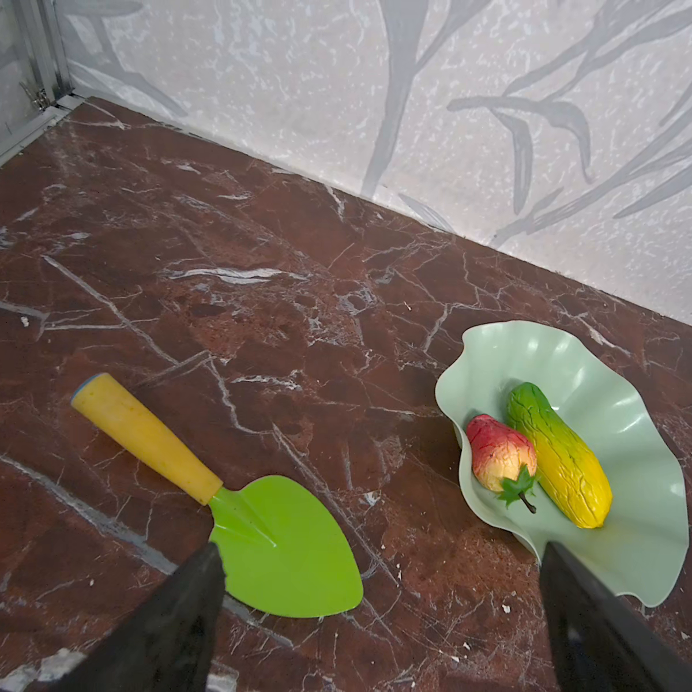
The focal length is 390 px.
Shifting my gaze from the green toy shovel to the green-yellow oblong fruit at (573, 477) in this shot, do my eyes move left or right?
right
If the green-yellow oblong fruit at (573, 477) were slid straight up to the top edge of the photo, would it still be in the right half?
yes
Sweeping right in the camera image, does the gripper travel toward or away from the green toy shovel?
away from
